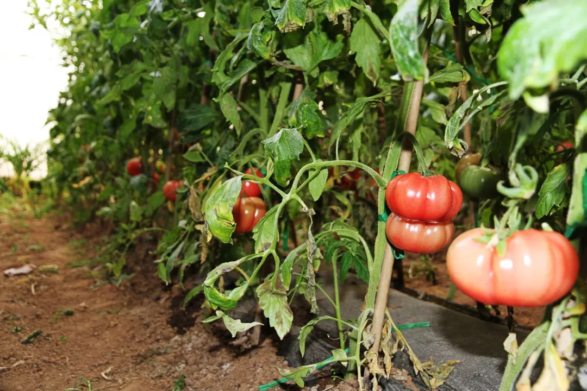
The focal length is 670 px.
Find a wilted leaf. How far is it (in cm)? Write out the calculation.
Position in the image: (222, 209)
Edges: (217, 237), (230, 178)
Size in pixels = sqrt((230 - 217)**2 + (237 - 178)**2) = 60 px
True size ~ 6.7 cm
Depth = focal length * true size / size in pixels = 670 * 6.7 / 60 = 74.8 cm
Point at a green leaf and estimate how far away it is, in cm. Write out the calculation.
Position in the image: (461, 118)
Edges: (446, 145), (499, 81)
Size in pixels = sqrt((499 - 446)**2 + (145 - 81)**2) = 83 px
True size ~ 8.1 cm
Depth = focal length * true size / size in pixels = 670 * 8.1 / 83 = 65.4 cm
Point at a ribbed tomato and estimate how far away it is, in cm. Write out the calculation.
Position in the image: (514, 270)
Edges: (447, 266), (578, 269)
Size in pixels = sqrt((578 - 447)**2 + (269 - 266)**2) = 131 px
True size ~ 10.9 cm
Depth = focal length * true size / size in pixels = 670 * 10.9 / 131 = 55.7 cm
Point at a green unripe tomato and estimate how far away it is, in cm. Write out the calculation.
Position in the image: (479, 182)
Edges: (460, 177), (497, 185)
Size in pixels = sqrt((497 - 460)**2 + (185 - 177)**2) = 38 px
True size ~ 5.3 cm
Depth = focal length * true size / size in pixels = 670 * 5.3 / 38 = 93.4 cm
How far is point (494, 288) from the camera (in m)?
0.569
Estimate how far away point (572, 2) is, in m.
0.479
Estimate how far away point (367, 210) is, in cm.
138.8
